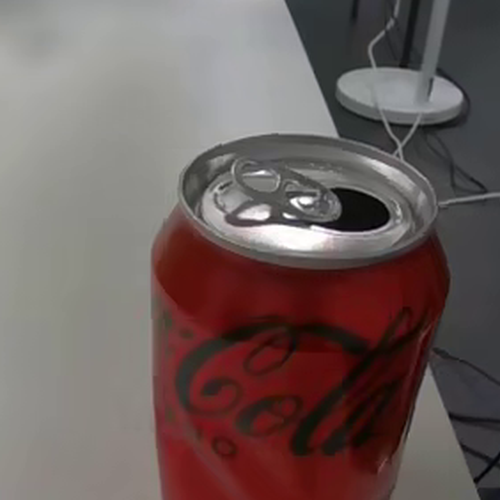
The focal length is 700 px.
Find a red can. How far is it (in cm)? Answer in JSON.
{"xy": [300, 378], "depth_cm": 13.7}
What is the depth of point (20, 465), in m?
0.246
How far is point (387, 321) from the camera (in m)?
0.134
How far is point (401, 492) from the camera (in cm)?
24.3
